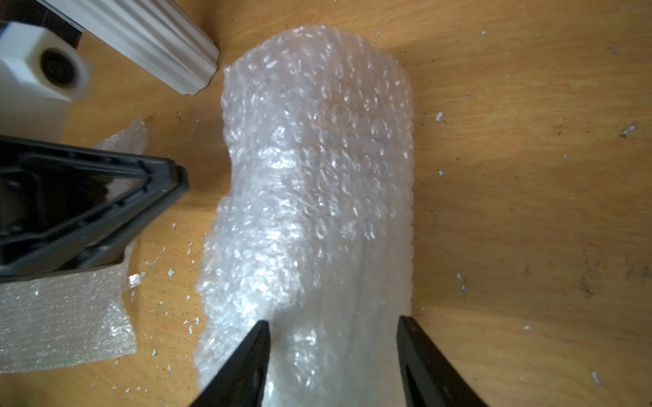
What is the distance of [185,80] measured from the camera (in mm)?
295

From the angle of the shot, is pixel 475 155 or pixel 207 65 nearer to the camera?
pixel 475 155

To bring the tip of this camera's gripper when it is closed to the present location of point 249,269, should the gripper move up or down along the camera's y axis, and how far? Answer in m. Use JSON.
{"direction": "up", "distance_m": 0.020}

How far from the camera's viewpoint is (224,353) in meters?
0.110

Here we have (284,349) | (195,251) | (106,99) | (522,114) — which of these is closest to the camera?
(284,349)

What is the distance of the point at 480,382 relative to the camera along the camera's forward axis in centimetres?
14.3

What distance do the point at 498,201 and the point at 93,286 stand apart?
0.474 metres

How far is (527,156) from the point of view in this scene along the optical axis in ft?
0.519

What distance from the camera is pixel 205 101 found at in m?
0.303

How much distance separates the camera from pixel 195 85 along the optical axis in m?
0.303

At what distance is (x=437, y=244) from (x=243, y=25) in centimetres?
34.5

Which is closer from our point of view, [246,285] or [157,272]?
[246,285]

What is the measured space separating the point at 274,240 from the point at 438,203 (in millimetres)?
127

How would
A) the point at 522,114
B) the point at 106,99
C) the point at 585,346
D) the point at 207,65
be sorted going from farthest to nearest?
1. the point at 106,99
2. the point at 207,65
3. the point at 522,114
4. the point at 585,346

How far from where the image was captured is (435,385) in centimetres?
6.6

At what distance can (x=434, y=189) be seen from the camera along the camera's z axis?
176 mm

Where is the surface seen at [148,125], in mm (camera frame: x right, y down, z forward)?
(-271, -108, 342)

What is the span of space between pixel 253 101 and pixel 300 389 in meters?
0.130

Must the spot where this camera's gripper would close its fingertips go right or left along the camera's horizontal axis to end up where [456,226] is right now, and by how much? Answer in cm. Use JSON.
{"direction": "right", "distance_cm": 9.2}

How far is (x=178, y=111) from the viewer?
0.322 metres

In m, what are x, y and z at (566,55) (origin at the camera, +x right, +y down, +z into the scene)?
(0.169, -0.098, 0.162)

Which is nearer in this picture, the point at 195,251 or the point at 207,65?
the point at 195,251

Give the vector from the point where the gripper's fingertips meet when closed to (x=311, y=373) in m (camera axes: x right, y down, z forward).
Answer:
(-0.008, 0.023, 0.009)

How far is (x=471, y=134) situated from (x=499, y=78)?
0.046m

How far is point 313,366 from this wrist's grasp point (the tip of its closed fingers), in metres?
0.024

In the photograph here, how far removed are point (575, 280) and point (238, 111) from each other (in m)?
0.217

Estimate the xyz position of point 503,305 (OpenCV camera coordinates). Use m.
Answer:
(0.112, 0.062, 0.147)
